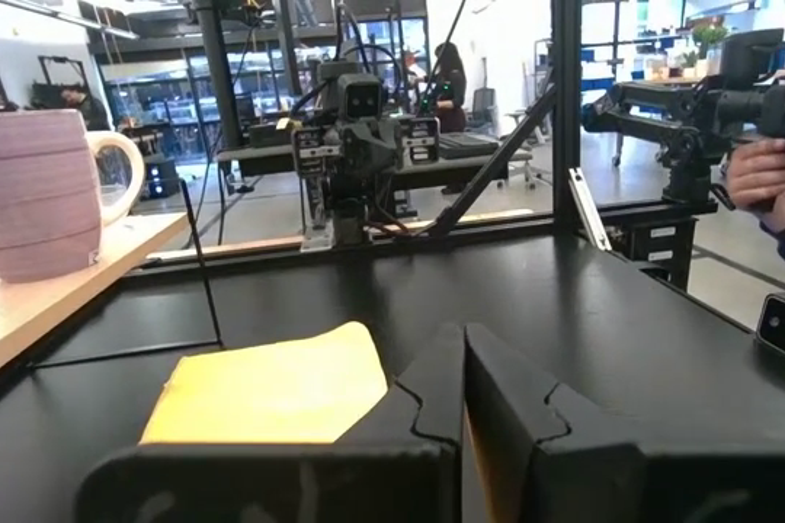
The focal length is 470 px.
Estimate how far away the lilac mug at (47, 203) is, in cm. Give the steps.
Actual size ≈ 10.4 cm
Endpoints: (47, 111), (47, 278)
Size in the image = 278 - 111 = 167 px
Distance = focal length × actual size / size in the image = 470 × 10.4 / 167 = 29.3 cm
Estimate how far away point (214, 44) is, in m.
1.126
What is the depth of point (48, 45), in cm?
395.4
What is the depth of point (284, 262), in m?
0.734
